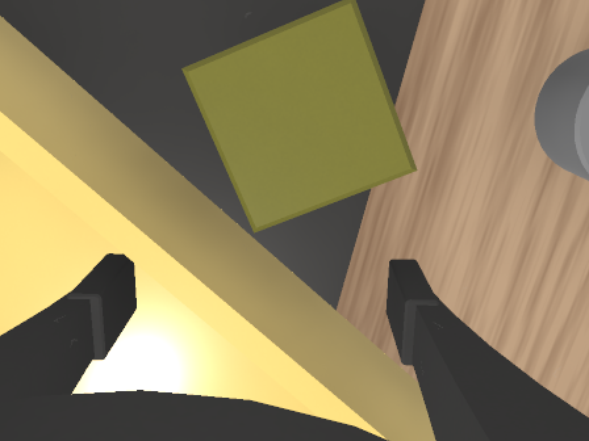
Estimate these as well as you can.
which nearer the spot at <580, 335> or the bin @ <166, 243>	the bin @ <166, 243>
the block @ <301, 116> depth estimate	13.6 cm
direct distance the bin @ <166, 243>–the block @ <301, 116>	4.1 cm
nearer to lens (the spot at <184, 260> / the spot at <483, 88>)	the spot at <184, 260>
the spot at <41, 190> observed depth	18.3 cm
